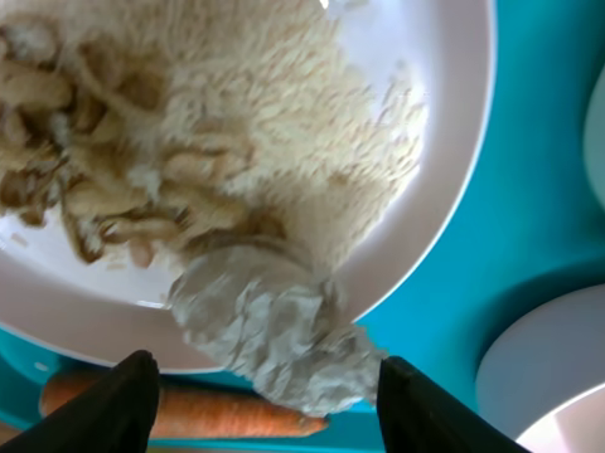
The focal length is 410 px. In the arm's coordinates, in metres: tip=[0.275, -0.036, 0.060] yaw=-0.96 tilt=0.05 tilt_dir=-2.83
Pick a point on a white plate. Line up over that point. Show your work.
White plate: pixel (80, 307)
Where the gripper would land: (268, 304)
Offset right in the picture ≈ -0.073 m
Offset up in the picture ≈ -0.029 m
Picture right, in the arm's axes = (cos(yaw), sin(yaw)) = (cos(-0.96), sin(-0.96)) = (0.574, -0.819)
Picture up, in the arm's axes = (-sin(yaw), cos(yaw)) = (0.819, 0.574)
Move = offset right * picture right + offset up * picture up = -0.073 * (0.574, -0.819) + (-0.029) * (0.819, 0.574) = (-0.066, 0.043) m
Target = tip + move = (0.275, -0.036) + (-0.066, 0.043) = (0.209, 0.007) m
Length of the move = sqrt((-0.066)^2 + 0.043^2) = 0.079 m
Lined up to begin with (within 0.02 m)? 0.079 >= 0.02, so no
